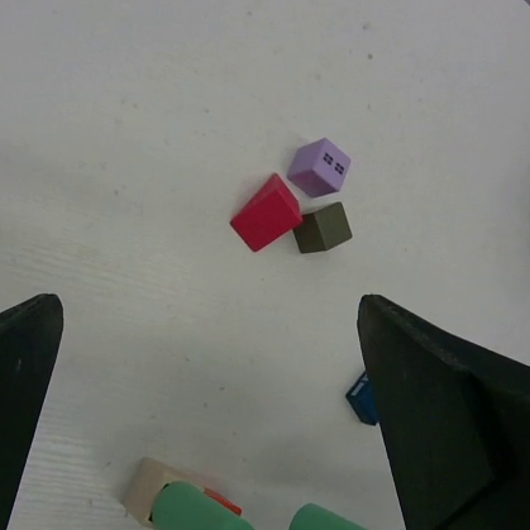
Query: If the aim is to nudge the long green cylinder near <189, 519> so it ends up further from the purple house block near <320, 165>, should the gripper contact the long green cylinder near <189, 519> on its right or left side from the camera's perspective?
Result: right
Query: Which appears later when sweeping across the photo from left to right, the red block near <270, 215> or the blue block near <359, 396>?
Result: the blue block
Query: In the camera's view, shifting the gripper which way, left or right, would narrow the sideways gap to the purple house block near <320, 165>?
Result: right
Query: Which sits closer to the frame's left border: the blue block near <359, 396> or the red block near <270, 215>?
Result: the red block
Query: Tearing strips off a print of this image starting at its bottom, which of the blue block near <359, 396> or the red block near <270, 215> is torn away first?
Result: the blue block
